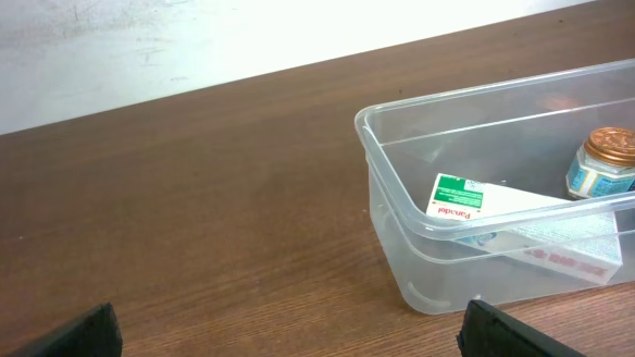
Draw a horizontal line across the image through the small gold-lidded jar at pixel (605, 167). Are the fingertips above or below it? below
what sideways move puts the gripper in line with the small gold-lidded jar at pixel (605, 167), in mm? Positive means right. 237
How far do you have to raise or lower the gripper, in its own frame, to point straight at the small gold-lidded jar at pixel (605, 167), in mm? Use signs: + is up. -24
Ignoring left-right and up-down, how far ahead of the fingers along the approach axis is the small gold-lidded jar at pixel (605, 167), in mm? 178
